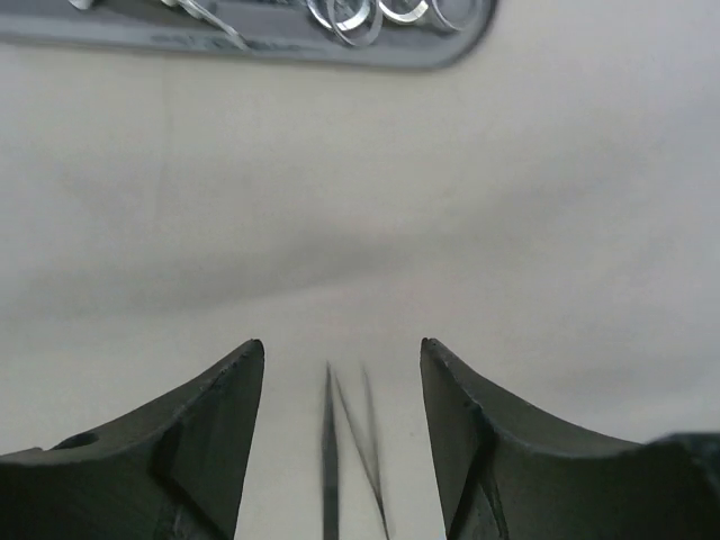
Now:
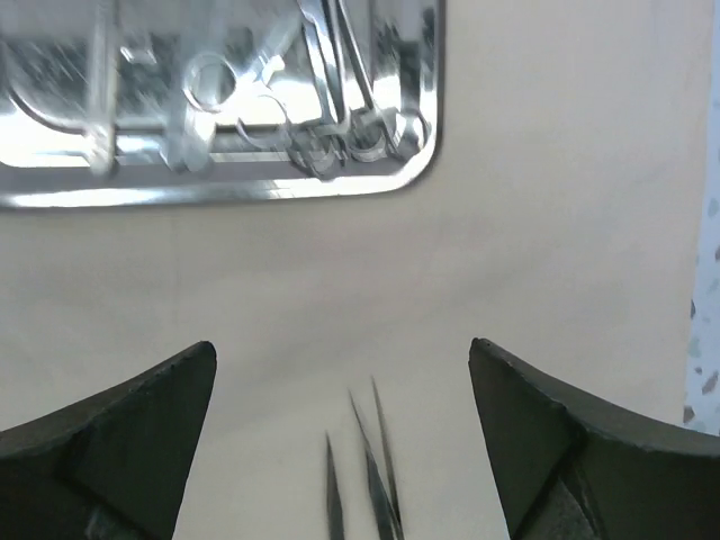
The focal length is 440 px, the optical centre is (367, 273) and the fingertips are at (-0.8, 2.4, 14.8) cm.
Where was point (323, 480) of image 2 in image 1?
[319, 418]
